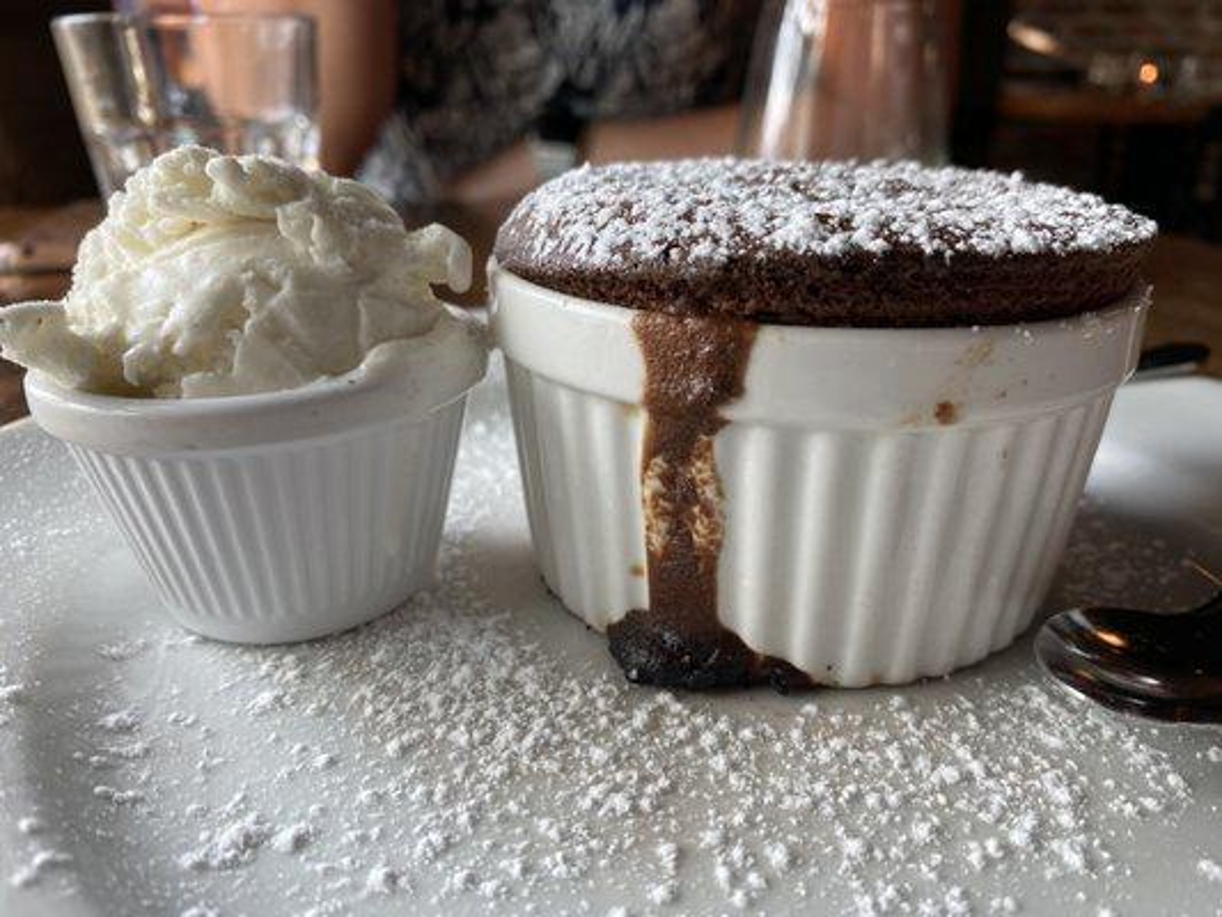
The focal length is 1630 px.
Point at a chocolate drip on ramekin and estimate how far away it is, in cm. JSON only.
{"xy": [686, 510], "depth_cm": 24.8}
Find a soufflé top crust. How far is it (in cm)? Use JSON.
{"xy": [826, 241], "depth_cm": 23.0}
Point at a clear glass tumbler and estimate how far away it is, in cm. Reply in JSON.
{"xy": [189, 85], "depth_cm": 44.1}
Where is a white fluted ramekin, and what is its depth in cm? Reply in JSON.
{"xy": [826, 477], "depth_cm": 24.0}
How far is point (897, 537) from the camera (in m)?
0.245
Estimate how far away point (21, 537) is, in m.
0.287
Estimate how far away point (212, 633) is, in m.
0.262
